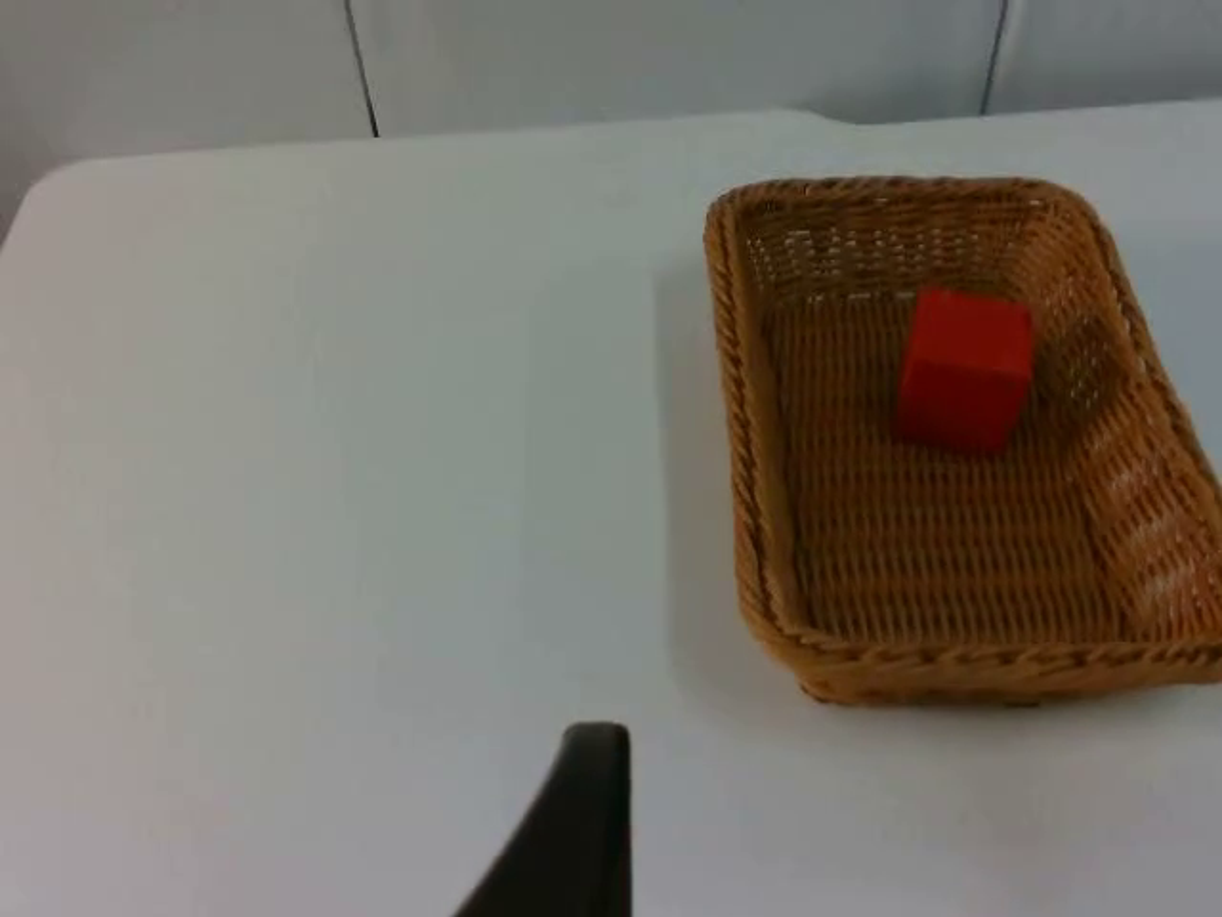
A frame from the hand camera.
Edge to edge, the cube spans 5 cm.
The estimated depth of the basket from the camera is 45 cm.
